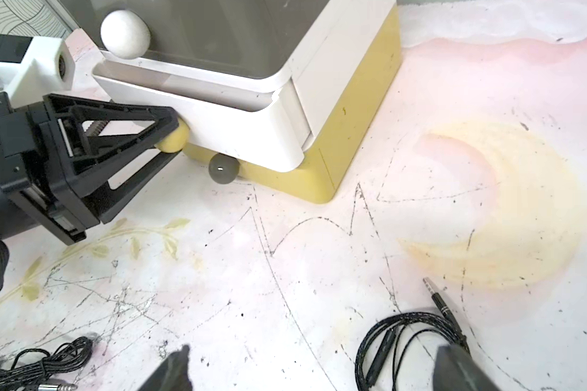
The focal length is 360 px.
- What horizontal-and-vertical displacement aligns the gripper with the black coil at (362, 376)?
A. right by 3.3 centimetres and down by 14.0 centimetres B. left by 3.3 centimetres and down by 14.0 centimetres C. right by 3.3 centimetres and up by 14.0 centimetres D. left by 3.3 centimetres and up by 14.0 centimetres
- A
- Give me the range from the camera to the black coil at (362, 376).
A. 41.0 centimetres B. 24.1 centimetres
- B
